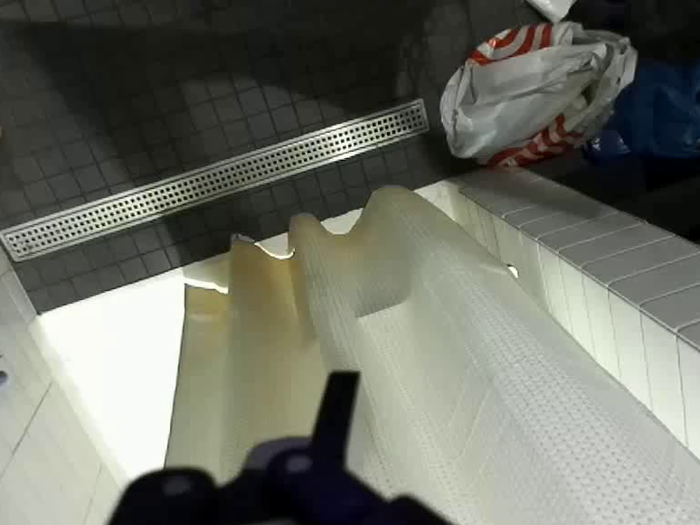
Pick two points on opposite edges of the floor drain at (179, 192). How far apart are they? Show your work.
True size ≈ 89.5 cm
Opposite edges: (4, 248), (426, 115)
Size in pixels = sqrt((426 - 4)^2 + (248 - 115)^2) = 442 px
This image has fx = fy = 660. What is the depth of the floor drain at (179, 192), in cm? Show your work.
Distance = focal length * true size / size in pixels = 660 * 89.5 / 442 = 133.6 cm
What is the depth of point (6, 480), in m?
1.074
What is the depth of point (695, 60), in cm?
141.2
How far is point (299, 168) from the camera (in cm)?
139.2
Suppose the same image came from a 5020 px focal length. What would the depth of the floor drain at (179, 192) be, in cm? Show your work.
Distance = focal length * true size / size in pixels = 5020 * 89.5 / 442 = 1016.5 cm
